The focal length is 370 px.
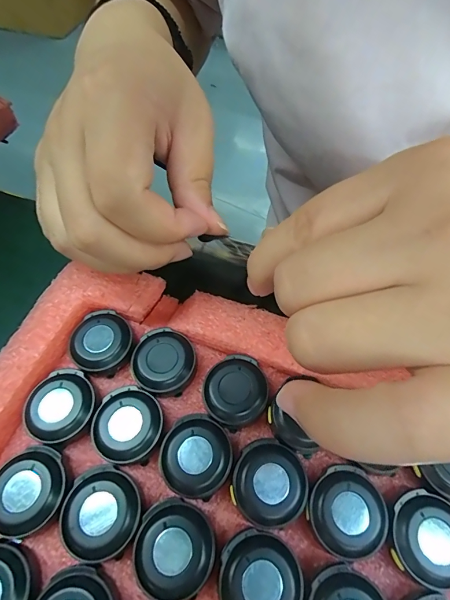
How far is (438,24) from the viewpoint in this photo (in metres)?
0.14

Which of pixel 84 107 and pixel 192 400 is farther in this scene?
pixel 192 400

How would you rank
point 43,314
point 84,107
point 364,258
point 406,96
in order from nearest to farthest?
point 364,258, point 84,107, point 406,96, point 43,314

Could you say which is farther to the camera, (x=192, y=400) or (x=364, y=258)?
(x=192, y=400)

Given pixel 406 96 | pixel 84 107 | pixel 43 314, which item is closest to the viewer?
pixel 84 107

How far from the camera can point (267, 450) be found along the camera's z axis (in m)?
0.16

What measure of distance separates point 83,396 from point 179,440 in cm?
4.7

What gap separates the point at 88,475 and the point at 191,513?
0.145 ft

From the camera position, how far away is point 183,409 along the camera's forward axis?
0.18m

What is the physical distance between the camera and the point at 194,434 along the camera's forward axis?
15.9cm

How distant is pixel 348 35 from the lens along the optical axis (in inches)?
6.03

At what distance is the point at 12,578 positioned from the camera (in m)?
0.14

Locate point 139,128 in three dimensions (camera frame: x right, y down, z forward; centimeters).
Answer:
(-3.1, -6.3, 13.2)

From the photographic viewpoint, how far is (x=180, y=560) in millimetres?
138

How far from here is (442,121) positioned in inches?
5.96

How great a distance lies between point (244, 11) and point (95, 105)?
11.7 centimetres

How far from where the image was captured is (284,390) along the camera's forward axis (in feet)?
0.34

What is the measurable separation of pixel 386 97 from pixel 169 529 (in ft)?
0.66

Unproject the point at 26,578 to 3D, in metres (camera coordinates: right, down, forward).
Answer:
(-0.070, 0.099, 0.141)

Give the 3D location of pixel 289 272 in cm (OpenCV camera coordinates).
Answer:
(1.9, -0.8, 10.6)

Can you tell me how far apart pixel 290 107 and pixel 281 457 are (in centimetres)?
18.0
